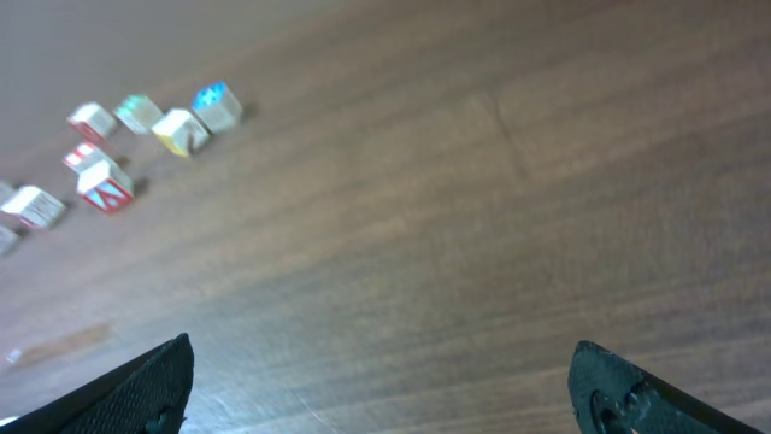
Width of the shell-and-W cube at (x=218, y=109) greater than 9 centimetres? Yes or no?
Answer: No
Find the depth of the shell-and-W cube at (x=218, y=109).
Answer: 14.5 inches
